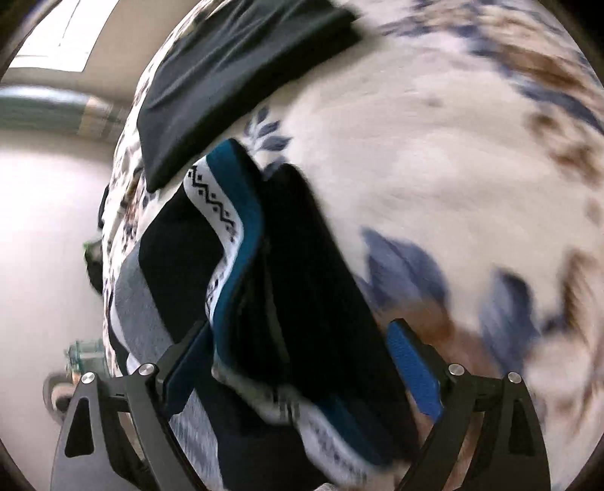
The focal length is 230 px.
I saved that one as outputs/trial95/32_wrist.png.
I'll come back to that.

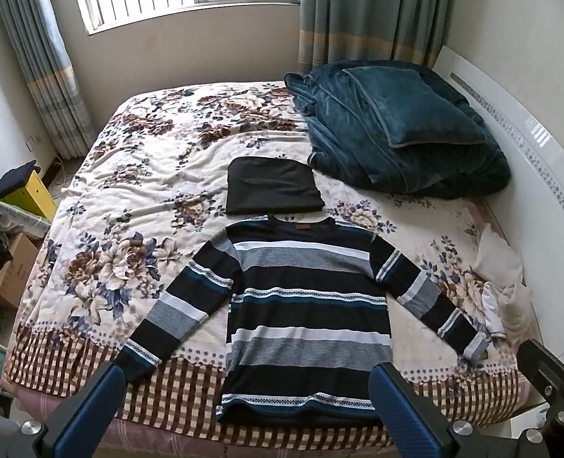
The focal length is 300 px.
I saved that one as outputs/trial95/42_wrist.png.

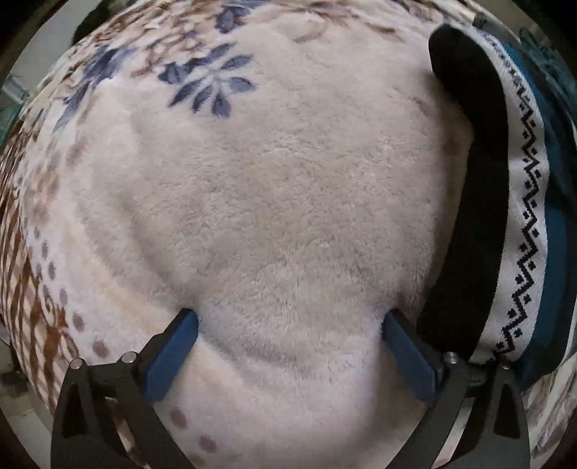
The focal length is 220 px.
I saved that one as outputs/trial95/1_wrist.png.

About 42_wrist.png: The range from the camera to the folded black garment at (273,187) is 977 millimetres.
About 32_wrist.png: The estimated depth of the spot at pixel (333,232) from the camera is 119 millimetres.
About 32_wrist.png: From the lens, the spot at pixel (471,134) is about 71 millimetres away.
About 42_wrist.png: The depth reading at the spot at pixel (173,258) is 801 millimetres.
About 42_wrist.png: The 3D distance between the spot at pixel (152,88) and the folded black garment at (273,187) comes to 1405 millimetres.
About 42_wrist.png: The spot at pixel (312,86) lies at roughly 1323 millimetres from the camera.
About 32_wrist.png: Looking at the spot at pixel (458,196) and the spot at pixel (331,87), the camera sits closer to the spot at pixel (458,196).
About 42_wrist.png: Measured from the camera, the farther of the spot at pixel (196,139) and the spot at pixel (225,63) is the spot at pixel (225,63).
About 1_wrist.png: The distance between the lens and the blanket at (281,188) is 98 millimetres.
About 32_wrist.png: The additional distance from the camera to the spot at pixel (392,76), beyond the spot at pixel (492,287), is 21 millimetres.
